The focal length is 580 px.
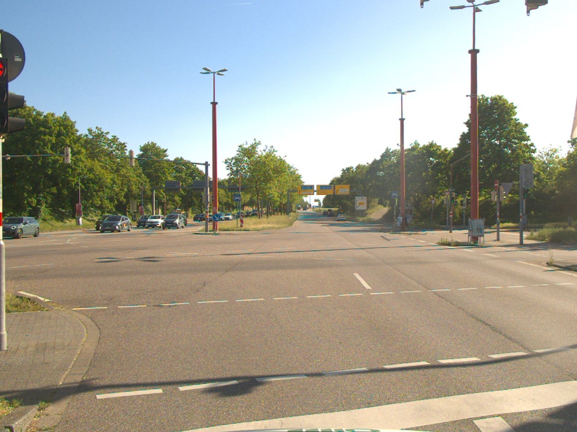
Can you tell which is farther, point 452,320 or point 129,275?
point 129,275

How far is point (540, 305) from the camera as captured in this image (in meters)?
10.1

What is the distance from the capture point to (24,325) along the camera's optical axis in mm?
8435

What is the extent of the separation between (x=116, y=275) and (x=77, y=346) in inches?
313

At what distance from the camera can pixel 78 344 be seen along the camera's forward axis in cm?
720

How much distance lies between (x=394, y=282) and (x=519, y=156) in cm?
5370

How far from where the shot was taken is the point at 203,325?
27.3ft

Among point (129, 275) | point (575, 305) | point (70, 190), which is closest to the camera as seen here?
point (575, 305)

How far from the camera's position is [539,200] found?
66977 millimetres

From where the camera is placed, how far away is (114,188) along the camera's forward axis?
79.9m

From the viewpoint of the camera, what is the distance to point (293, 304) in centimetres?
1017

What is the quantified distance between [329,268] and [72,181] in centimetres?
6266

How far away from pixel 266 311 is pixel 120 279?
5.62 metres

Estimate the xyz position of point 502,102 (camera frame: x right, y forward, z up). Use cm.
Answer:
(2436, 6568, 1231)

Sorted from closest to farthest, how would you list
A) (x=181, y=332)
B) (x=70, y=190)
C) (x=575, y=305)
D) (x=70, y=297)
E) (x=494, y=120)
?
(x=181, y=332) → (x=575, y=305) → (x=70, y=297) → (x=494, y=120) → (x=70, y=190)

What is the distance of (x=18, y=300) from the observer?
32.0 feet

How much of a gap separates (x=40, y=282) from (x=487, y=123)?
195ft

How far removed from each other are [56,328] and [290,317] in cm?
334

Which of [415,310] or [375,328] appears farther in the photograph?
[415,310]

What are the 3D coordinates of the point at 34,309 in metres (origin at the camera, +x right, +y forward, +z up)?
(-4.13, 9.61, -1.46)

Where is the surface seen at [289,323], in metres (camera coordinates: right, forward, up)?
(0.01, 8.47, -1.49)

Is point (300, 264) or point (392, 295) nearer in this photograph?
point (392, 295)

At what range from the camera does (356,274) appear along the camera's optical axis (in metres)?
15.2
